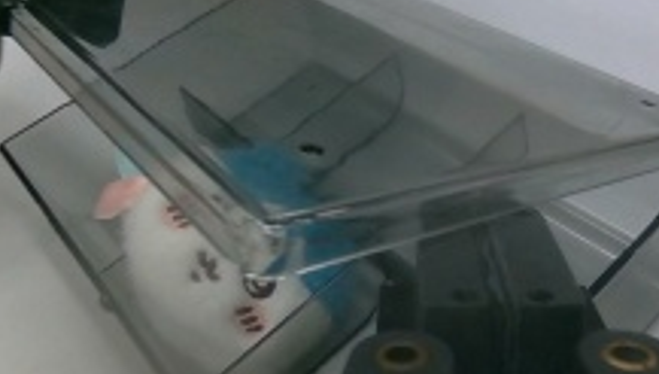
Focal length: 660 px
**Question:** the depth at point <645, 284> in metres? Return JSON.
**Answer:** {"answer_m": 0.150}

**Question:** Distance of the small soft white toy at <204, 284> from the lens in metres? Return JSON.
**Answer:** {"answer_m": 0.170}

**Question:** How far does the camera sit from point <438, 1> in metres? Return JSON.
**Answer:** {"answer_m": 0.296}

**Question:** What depth does the camera see point <141, 217> at in metres? Return JSON.
**Answer:** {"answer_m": 0.182}

**Question:** How far is point <299, 342> from me, looking through this camera in metres? Return JSON.
**Answer:** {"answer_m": 0.170}

